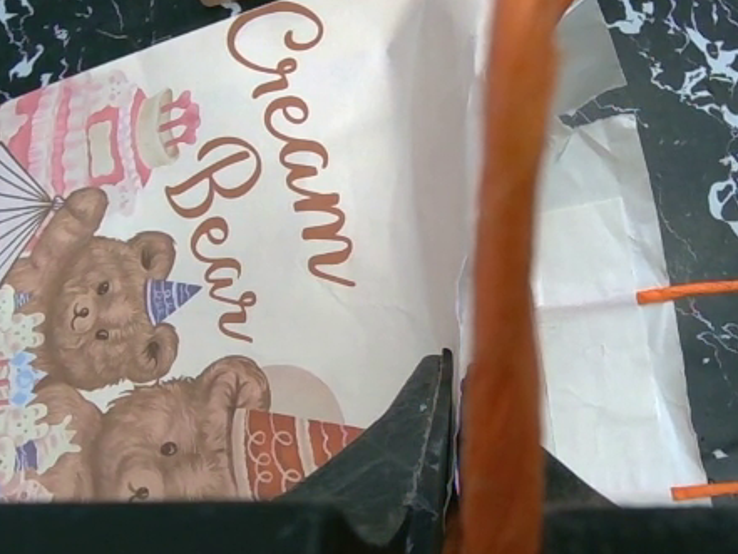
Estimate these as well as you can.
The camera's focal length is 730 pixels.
**Question:** The spot at (37,357) or the spot at (723,456): which one is nearer the camera?
A: the spot at (37,357) B: the spot at (723,456)
**Answer:** A

**Question:** Depth estimate for the spot at (308,231), please.
A: 0.23 m B: 0.35 m
**Answer:** A

**Question:** Quick one: depth of the spot at (573,449)?
A: 0.31 m B: 0.17 m
**Answer:** A

**Question:** How far are the spot at (37,357) and the spot at (308,231) from each other?
A: 0.17 m B: 0.09 m
**Answer:** B

**Question:** which is nearer, the spot at (623,29) or the spot at (20,208)
A: the spot at (623,29) B: the spot at (20,208)
**Answer:** B

**Question:** Say the depth of the spot at (268,367).
A: 0.22 m B: 0.71 m C: 0.32 m D: 0.48 m
**Answer:** A

